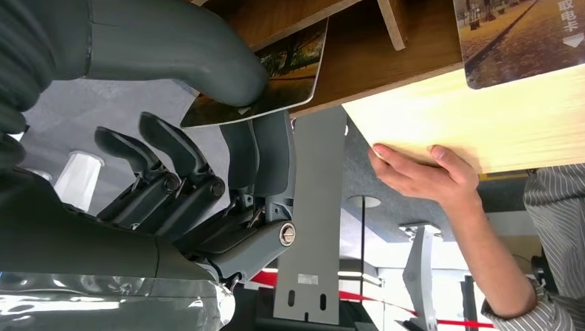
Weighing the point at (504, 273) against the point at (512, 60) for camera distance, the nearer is the point at (512, 60).
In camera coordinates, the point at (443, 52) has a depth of 10.1 cm.
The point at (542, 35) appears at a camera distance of 8.2 cm.
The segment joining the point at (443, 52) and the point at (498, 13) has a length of 1.7 cm.
